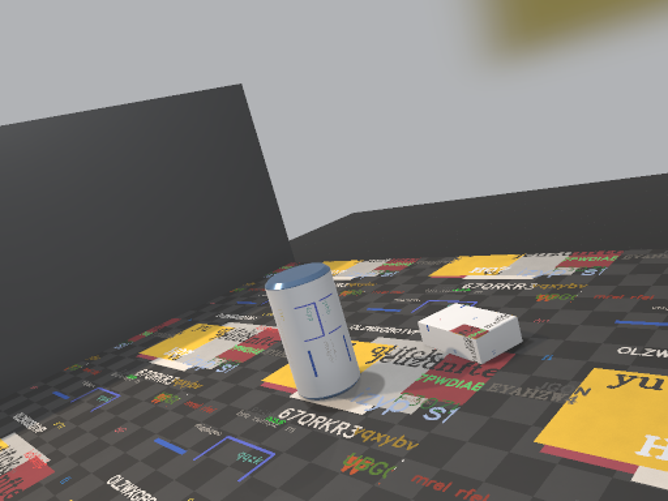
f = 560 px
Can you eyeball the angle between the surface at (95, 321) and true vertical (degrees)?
0 deg.
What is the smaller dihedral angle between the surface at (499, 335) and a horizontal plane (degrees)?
89 deg.
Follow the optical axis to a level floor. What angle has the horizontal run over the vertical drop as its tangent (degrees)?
79 deg.
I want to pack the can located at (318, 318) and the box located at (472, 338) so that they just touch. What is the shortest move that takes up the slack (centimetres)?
7.8 centimetres.
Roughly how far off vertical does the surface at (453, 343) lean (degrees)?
0 deg.
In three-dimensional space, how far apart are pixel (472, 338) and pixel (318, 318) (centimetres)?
14.4 centimetres.
